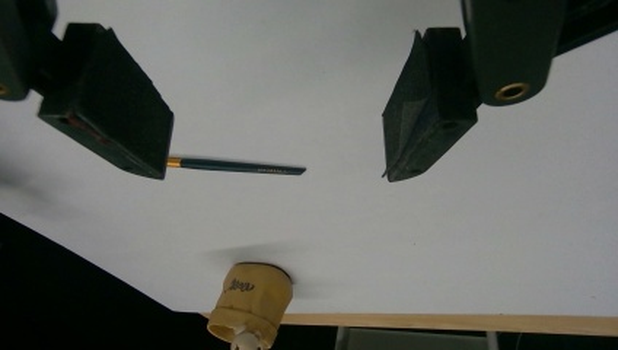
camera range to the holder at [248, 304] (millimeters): 347
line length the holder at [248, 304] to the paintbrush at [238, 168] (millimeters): 171
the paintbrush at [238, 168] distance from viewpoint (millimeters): 260
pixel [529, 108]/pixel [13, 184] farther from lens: pixel [13, 184]
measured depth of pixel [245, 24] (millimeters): 174
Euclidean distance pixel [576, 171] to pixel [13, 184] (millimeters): 571
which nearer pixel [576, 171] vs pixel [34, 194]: pixel [576, 171]
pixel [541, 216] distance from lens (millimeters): 223
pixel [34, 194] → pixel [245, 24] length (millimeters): 408
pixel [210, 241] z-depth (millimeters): 378
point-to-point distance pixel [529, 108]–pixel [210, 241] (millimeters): 336
